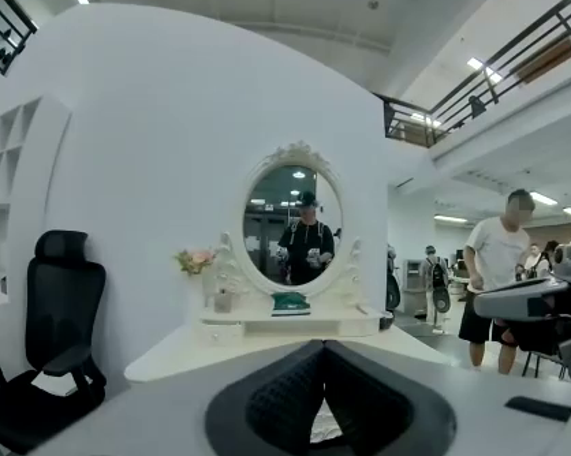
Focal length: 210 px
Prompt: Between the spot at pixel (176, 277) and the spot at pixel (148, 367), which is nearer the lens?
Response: the spot at pixel (148, 367)

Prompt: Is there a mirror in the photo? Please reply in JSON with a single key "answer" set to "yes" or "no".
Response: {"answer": "yes"}

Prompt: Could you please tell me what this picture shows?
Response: It shows a wide-angle indoor view of a white vanity table with an ornate oval mirror against a white wall, with a black office chair on the left and a person in a white T-shirt on the right.

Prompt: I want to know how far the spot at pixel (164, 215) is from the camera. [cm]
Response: 90.9 cm

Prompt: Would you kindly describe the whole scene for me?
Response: A white vanity with a decorative oval mirror stands against a white wall, with flowers and a folded green item on it, and a person in dark clothing and a cap is reflected in the glass. A black office chair is on the left, while on the right a person in a white T-shirt and dark shorts stands in a large, bright room with an upper level behind a dark railing. Dark gripper parts are visible at the bottom of the view.

